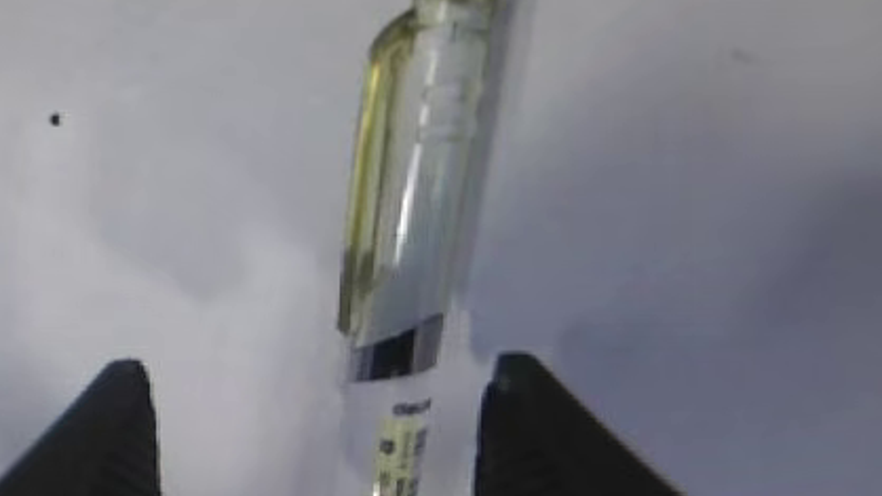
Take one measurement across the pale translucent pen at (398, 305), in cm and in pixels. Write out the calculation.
Physical size ≈ 1.4 cm
Edges: (341, 299), (446, 311)
Size in pixels = √((446 − 341)² + (311 − 299)²) = 106 px
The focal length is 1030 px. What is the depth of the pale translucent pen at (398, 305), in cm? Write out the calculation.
Distance from the camera = focal length × physical size ÷ size in pixels = 1030 × 1.4 ÷ 106 = 13.6 cm
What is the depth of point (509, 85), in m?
0.137
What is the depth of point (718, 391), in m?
0.135
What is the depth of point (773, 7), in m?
0.127
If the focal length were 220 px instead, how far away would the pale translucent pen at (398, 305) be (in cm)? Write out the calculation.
Distance from the camera = focal length × physical size ÷ size in pixels = 220 × 1.4 ÷ 106 = 2.9 cm
